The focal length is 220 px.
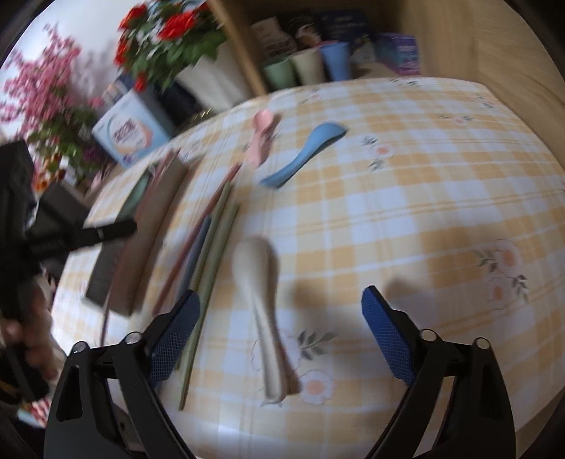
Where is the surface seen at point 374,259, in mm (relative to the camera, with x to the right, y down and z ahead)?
(74, 19, 157)

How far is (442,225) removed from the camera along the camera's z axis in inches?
5.82

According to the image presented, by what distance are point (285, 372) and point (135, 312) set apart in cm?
19.8

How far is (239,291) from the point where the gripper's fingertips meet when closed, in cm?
6.4

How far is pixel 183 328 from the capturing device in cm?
9.0

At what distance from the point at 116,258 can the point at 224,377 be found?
0.263 m

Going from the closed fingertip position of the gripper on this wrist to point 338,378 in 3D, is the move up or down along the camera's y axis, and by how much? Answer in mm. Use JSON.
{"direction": "down", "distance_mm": 59}

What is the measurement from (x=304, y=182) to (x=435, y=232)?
0.144 metres

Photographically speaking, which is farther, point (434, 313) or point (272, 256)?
point (272, 256)

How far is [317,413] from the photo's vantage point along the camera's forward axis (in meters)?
0.108

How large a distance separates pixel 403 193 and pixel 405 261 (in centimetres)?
7.0

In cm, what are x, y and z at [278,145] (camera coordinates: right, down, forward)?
(0.0, -12.6, 29.3)

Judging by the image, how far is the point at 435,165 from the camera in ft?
0.600

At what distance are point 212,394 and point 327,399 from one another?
92 millimetres

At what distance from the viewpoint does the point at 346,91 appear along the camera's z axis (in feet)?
1.117

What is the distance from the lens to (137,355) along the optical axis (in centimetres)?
6.0

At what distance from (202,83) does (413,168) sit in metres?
0.452

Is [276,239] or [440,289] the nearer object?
[440,289]

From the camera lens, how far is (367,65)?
47.9cm

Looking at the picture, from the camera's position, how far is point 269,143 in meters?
0.306

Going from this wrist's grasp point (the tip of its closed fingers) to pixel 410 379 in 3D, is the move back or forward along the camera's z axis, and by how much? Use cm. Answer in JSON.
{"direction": "back", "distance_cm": 7.5}

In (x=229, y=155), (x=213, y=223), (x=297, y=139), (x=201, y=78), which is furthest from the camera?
(x=201, y=78)

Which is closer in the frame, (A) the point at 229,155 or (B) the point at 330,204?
(B) the point at 330,204

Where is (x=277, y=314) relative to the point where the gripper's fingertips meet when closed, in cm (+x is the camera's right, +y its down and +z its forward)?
(-0.2, 2.5, 3.2)

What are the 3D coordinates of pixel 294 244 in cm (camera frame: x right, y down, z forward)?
(1.4, 0.8, 19.2)

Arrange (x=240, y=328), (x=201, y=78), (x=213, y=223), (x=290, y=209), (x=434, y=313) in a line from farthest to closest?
(x=201, y=78), (x=213, y=223), (x=290, y=209), (x=240, y=328), (x=434, y=313)

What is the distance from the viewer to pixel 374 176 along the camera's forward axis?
20.2 cm
